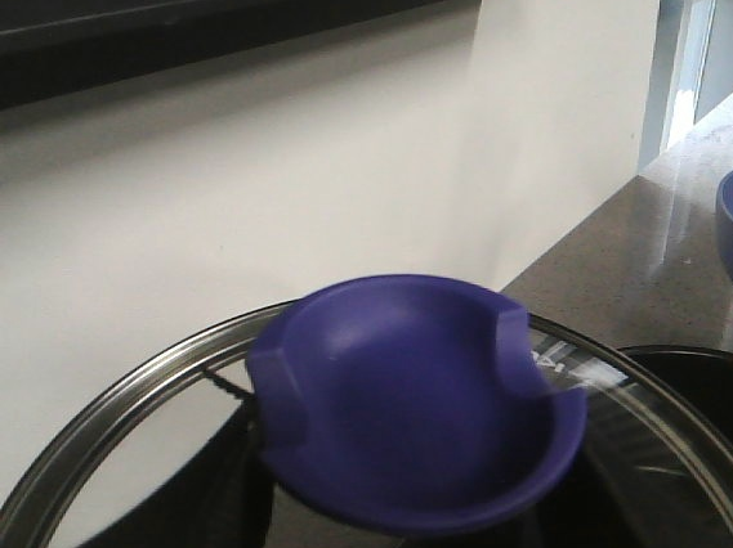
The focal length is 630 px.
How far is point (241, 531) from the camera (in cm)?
8.9
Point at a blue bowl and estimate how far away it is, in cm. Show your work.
Pixel: (414, 420)
Endpoints: (264, 430), (547, 382)
Size in the image = √((547 - 264)² + (430 - 382)²) = 287 px
True size ≈ 4.7 cm
Depth = focal length × true size / size in the image = 630 × 4.7 / 287 = 10.3 cm
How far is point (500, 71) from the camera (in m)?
0.522
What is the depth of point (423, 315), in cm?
12.2
